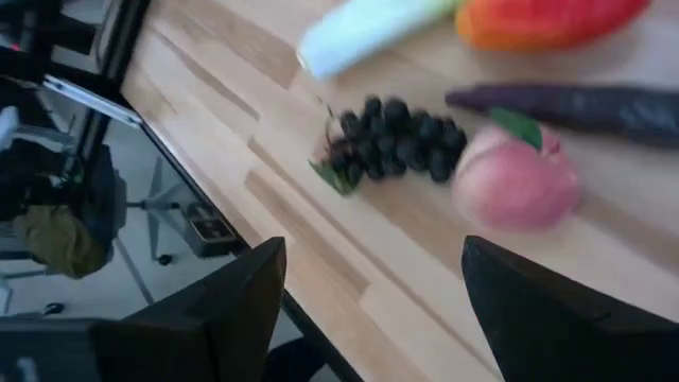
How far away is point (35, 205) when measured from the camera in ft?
2.331

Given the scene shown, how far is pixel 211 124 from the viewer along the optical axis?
0.496 m

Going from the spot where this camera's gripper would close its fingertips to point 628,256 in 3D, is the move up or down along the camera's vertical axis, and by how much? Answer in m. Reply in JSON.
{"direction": "down", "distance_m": 0.023}

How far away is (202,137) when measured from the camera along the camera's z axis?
50.9 centimetres

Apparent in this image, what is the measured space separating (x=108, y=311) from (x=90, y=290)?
1.460 ft

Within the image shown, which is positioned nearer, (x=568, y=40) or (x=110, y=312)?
(x=568, y=40)

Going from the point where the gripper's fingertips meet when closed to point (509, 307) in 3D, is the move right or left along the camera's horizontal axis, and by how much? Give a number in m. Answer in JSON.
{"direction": "right", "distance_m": 0.029}

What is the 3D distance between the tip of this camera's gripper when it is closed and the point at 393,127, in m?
0.190

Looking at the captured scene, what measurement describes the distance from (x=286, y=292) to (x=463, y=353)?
20.1 centimetres

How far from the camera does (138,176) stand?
8.723 feet

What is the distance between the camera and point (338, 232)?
359mm

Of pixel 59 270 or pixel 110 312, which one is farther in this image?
pixel 110 312

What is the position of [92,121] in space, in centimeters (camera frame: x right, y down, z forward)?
(-52.5, -15.0, 72.6)

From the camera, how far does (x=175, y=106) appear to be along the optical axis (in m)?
0.555

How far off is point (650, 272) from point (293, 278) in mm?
310

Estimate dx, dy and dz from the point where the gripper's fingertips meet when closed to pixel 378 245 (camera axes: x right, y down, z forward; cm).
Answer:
(2.6, 3.3, 22.3)

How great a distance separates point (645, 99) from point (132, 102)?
0.735 meters

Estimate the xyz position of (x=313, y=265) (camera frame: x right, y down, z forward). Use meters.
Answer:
(-0.029, 0.080, 0.378)

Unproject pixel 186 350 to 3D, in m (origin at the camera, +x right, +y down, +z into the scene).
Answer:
(-0.024, 0.025, 0.053)

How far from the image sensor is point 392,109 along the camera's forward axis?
27.8 cm

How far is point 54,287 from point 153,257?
7.653 ft

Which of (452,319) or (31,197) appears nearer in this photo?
(452,319)

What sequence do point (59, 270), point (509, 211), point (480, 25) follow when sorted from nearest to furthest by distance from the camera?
1. point (509, 211)
2. point (480, 25)
3. point (59, 270)

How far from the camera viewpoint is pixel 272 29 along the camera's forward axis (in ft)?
1.411

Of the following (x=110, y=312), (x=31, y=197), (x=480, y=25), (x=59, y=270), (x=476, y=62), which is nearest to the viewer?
(x=480, y=25)

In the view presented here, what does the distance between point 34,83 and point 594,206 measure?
808mm

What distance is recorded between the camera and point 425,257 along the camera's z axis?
30.4 centimetres
